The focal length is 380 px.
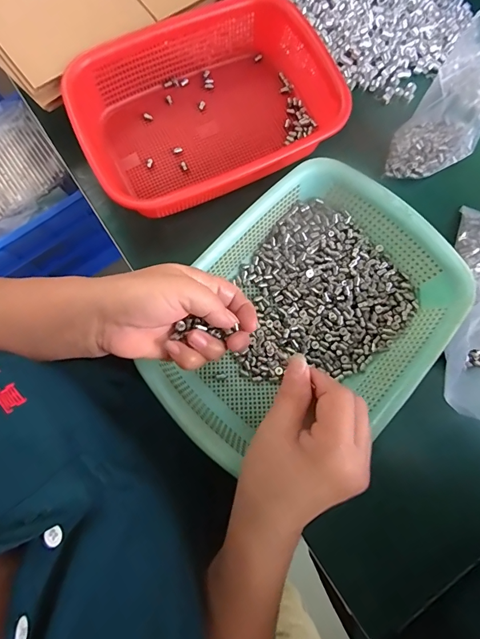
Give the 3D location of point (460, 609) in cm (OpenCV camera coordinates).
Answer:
(21.9, 28.6, 40.9)

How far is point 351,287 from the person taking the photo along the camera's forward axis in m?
0.42

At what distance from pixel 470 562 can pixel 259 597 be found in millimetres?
252

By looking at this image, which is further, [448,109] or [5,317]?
[448,109]

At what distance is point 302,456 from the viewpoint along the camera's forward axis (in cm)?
25.1

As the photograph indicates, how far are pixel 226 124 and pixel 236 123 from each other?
0.01 meters

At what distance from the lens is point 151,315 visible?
0.903 ft

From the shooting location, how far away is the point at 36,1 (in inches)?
15.94

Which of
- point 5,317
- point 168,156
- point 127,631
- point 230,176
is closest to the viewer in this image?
point 127,631

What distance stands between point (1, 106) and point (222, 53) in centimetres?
60.8

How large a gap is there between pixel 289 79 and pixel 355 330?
1.094 ft

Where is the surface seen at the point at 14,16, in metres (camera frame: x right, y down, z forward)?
(-0.259, -0.349, 0.402)

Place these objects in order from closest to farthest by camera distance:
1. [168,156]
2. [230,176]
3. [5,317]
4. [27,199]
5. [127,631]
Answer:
[127,631] → [5,317] → [230,176] → [168,156] → [27,199]

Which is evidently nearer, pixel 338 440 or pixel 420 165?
pixel 338 440

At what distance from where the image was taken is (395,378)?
0.37 metres

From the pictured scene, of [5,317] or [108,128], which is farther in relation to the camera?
[108,128]

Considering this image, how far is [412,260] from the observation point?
0.41 meters

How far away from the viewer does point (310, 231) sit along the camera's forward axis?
0.42 m

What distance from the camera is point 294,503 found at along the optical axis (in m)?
0.25

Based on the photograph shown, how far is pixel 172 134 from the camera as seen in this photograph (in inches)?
17.71

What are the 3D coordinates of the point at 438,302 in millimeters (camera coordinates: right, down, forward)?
(204, -20, 399)

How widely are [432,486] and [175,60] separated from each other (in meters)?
0.60
